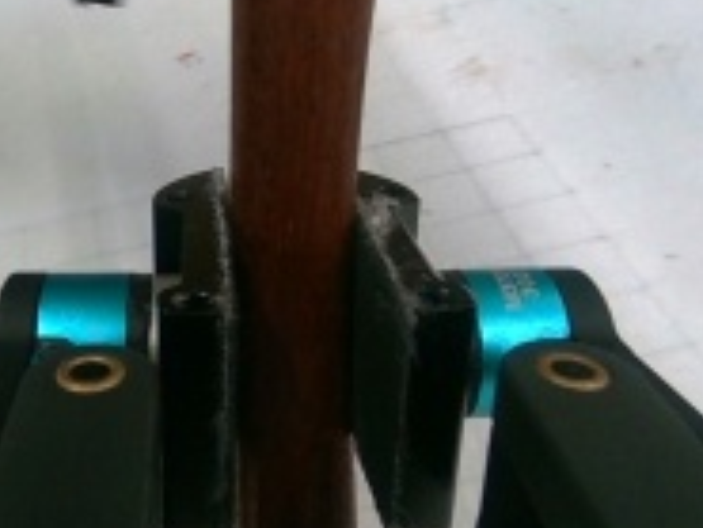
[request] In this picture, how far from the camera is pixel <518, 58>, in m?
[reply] roughly 0.311 m
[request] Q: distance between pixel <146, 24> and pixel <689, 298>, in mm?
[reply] roughly 227 mm
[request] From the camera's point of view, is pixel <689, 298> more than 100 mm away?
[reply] yes
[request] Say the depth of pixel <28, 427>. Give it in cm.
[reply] roughly 5.8 cm
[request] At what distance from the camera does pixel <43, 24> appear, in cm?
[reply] roughly 34.0 cm
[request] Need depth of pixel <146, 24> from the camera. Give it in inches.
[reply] roughly 13.2 in
